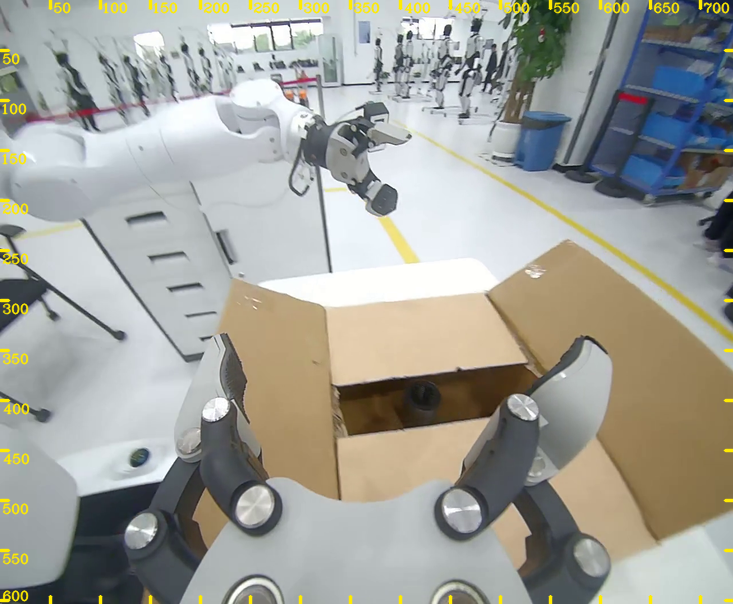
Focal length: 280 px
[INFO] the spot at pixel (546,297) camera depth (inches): 12.2
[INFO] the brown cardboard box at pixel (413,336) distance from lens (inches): 12.2
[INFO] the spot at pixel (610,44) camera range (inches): 86.1
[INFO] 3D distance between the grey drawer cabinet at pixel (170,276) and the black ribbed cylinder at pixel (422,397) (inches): 35.9
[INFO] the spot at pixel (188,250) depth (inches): 34.0
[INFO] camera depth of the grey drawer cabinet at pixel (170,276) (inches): 35.9
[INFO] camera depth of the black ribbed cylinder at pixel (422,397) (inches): 15.3
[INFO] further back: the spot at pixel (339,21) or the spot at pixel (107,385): spot at pixel (339,21)
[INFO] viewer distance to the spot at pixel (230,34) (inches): 148.2
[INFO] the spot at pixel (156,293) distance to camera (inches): 37.0
